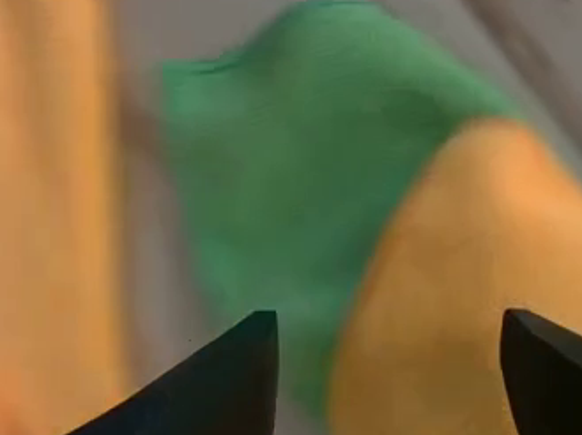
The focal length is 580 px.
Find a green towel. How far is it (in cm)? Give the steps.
Pixel: (310, 119)
Opposite edges: (205, 297), (390, 17)
Size in the image = √((390 − 205)² + (297 − 17)²) = 336 px
Actual size ≈ 9.6 cm
Depth = focal length × actual size ÷ size in the image = 580 × 9.6 ÷ 336 = 16.6 cm
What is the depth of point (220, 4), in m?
0.16
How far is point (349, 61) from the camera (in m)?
0.15
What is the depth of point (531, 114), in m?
0.16
